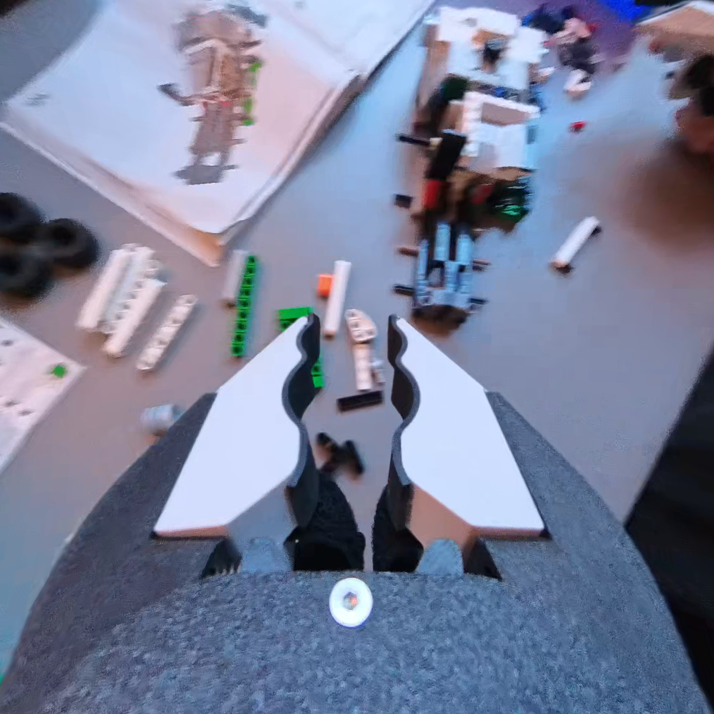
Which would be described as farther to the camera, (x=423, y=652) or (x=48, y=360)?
(x=48, y=360)

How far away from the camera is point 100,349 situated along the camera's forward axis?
0.734ft

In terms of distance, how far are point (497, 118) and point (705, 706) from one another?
276 millimetres

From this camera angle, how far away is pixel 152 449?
77 mm

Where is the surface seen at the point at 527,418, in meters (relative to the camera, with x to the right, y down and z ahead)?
(0.126, 0.045, 0.257)

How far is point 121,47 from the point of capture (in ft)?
0.84

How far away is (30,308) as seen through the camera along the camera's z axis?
0.728 feet

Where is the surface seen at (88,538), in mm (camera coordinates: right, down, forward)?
(-47, 32, 61)

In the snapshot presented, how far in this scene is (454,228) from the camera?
0.26 metres

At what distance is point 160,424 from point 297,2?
0.34m

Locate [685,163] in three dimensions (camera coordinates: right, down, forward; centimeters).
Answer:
(30.4, -17.9, 32.6)

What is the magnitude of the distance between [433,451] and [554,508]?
25mm

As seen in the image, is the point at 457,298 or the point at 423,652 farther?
the point at 457,298

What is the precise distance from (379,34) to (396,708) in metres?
0.40

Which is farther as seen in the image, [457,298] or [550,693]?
[457,298]

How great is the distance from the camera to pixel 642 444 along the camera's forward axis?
0.27 meters

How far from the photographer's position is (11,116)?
9.43 inches

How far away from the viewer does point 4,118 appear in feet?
0.79

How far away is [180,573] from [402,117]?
0.34 metres

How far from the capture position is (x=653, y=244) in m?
0.30

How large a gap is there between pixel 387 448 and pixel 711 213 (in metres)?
0.37
